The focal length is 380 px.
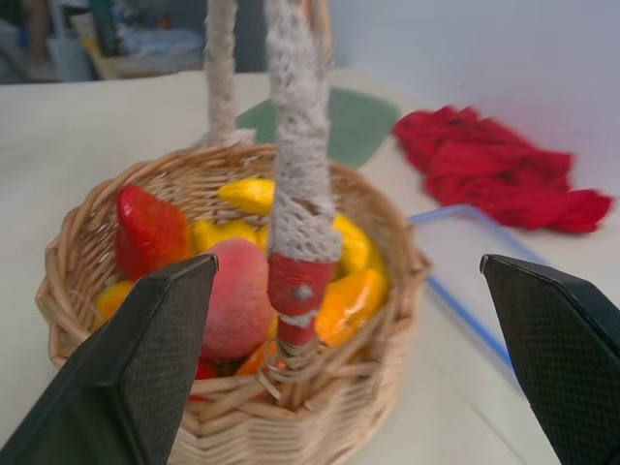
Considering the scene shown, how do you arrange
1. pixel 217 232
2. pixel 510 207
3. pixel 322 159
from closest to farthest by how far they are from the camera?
pixel 322 159
pixel 217 232
pixel 510 207

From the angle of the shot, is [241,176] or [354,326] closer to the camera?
[354,326]

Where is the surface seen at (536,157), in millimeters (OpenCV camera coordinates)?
(303, -97, 497)

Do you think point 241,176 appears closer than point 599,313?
No

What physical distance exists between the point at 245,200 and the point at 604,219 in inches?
16.73

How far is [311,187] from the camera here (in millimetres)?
99

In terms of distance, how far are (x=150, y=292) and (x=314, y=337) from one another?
6.3cm

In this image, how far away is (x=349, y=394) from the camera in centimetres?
15.0

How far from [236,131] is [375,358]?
0.187 meters

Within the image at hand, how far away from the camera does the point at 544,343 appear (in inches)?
2.90

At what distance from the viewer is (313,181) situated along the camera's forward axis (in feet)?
0.325

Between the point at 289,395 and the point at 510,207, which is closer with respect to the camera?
the point at 289,395

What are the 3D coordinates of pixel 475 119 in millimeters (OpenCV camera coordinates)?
(263, -172, 587)

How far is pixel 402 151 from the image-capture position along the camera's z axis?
1.828 feet

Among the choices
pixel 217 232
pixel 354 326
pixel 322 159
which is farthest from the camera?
pixel 217 232

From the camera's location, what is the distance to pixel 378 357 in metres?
0.149

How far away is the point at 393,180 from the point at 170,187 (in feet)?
1.007

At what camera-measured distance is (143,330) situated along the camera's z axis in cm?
6.1

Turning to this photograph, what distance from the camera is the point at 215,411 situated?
13.4 centimetres

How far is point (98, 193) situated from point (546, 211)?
449 millimetres

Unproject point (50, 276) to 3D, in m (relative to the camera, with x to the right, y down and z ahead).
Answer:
(-0.114, 0.020, 0.170)

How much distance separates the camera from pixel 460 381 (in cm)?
26.1

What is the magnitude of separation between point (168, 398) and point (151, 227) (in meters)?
0.163
